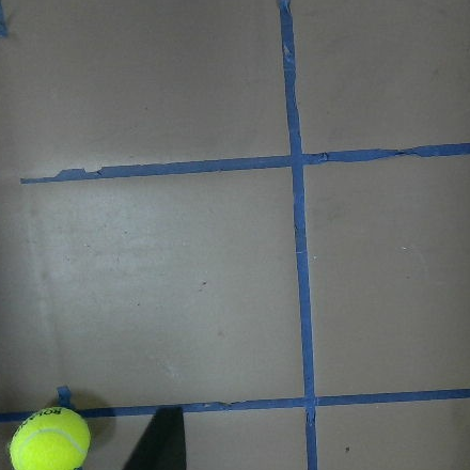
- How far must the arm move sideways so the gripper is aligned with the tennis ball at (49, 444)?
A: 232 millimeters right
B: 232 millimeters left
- B
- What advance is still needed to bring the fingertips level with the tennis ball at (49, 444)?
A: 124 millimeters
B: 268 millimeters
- B
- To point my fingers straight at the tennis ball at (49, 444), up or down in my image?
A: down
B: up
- A
